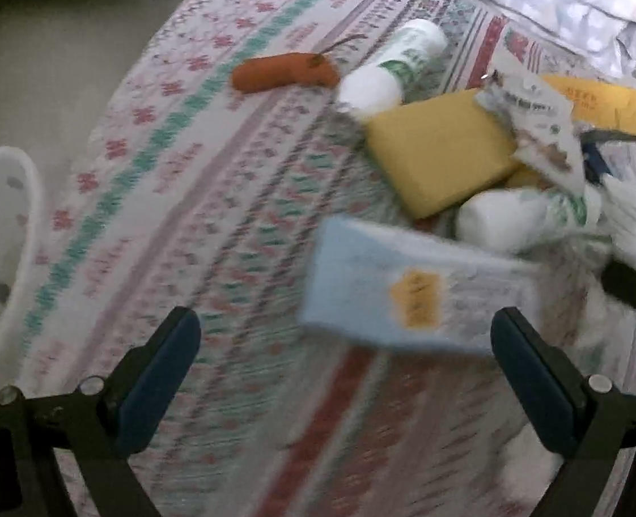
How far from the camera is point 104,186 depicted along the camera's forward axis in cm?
17.6

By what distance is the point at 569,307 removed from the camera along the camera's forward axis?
0.177 meters

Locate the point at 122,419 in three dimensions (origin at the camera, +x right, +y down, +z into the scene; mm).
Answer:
(-45, 38, 64)

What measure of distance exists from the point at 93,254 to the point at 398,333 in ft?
0.527

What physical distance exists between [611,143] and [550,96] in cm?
7.6

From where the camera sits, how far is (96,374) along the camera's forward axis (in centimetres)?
14.6

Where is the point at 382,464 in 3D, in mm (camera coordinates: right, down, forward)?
(29, 101, 147)

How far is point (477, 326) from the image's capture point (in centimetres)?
13.4

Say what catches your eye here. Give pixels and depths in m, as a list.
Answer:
- patterned bedspread (200, 208): 0.178 m
- orange wrapper (283, 72): 0.196 m
- yellow sponge (439, 150): 0.165 m
- white bottle (398, 67): 0.174 m
- light blue carton (416, 293): 0.139 m

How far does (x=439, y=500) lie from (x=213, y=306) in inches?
5.98

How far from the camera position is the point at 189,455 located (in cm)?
14.1

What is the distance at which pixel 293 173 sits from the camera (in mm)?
188

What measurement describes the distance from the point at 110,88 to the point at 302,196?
651 millimetres

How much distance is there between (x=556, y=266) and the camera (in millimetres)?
185

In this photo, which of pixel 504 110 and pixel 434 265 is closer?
pixel 434 265

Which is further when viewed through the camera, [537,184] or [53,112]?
[53,112]

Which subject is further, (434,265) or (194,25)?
(194,25)

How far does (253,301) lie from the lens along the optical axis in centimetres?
16.6
